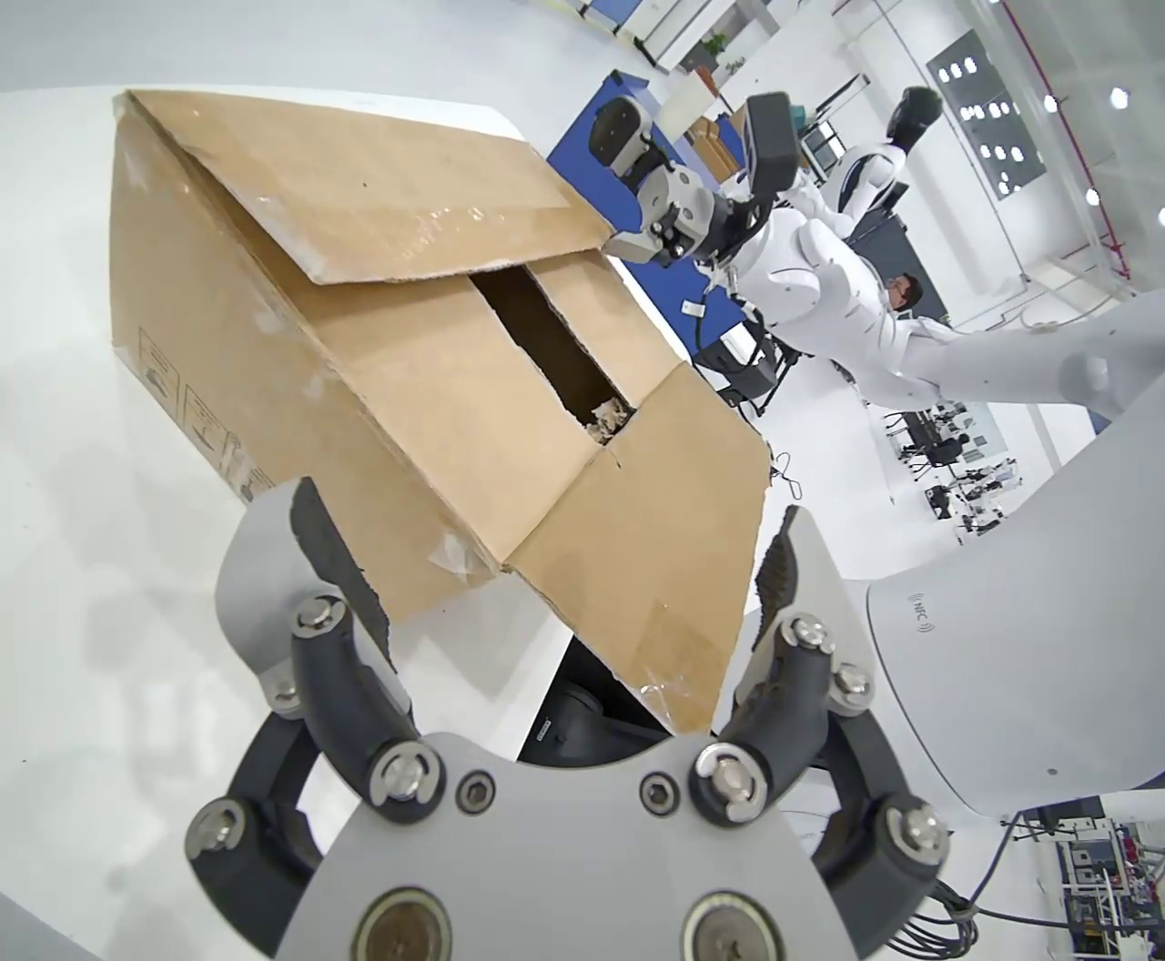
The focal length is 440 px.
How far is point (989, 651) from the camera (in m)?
0.30
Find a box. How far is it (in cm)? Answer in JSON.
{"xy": [394, 311], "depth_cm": 18.9}
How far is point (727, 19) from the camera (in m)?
5.23
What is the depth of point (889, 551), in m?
4.05
